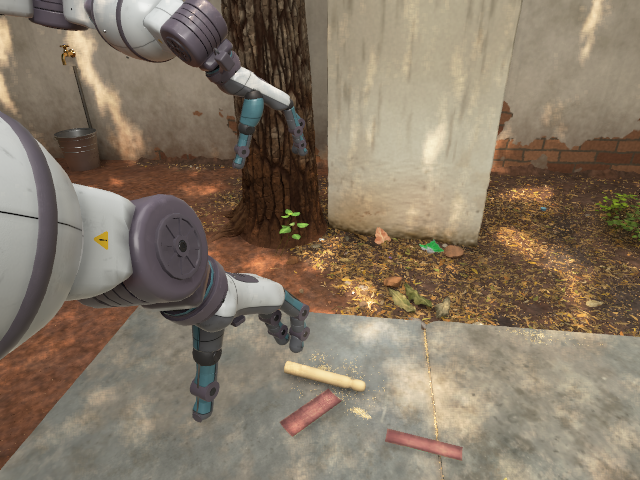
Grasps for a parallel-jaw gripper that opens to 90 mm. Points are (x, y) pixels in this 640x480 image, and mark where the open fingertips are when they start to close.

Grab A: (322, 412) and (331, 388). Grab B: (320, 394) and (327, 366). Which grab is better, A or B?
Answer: B

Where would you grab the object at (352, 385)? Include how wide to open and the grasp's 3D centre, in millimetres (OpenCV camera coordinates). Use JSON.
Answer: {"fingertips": [[317, 364], [326, 396]], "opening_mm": 71, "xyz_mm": [3, 231, 701]}

